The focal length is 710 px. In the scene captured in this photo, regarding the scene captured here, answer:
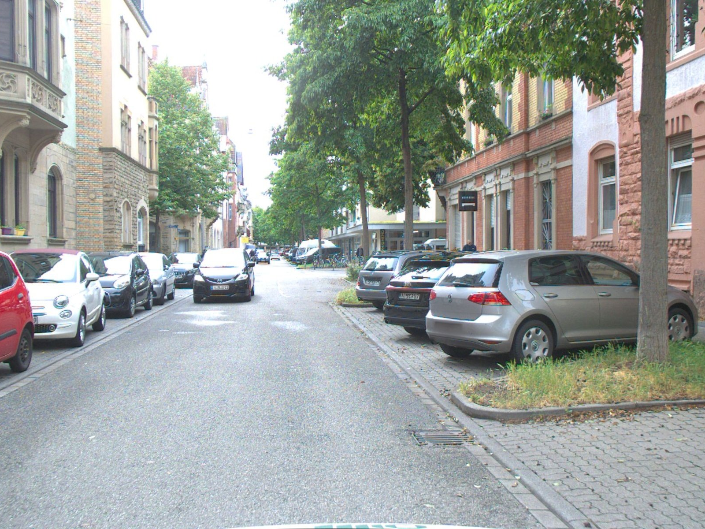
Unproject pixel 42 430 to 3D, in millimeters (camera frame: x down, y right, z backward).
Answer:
(1356, -2650, -6029)

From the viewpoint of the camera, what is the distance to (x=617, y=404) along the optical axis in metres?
6.70

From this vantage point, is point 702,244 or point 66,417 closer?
point 66,417

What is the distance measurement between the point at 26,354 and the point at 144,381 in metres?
1.83

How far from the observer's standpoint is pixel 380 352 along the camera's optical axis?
11.0 meters

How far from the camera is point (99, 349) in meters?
11.0

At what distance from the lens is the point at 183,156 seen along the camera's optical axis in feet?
158

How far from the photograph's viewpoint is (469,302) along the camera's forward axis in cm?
916

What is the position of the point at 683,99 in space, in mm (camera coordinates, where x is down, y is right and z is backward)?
(-3169, 6673, -14514)

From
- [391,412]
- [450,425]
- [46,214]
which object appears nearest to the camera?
[450,425]

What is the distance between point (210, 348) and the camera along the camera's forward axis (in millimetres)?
11363

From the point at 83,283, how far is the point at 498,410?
790cm

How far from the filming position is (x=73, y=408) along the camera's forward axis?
271 inches

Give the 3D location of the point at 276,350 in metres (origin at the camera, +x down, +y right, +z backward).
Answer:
(1.29, -1.21, -11.20)

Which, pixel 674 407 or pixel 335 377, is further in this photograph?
pixel 335 377

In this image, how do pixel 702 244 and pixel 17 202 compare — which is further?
pixel 17 202

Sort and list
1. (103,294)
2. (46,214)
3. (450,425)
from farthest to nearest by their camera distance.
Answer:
(46,214) > (103,294) > (450,425)

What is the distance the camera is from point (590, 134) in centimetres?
1918

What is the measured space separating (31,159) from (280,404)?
1403 centimetres

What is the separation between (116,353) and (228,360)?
74.5 inches

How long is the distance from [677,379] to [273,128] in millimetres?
29780

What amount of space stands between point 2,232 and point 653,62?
1444cm

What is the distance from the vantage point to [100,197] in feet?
94.3
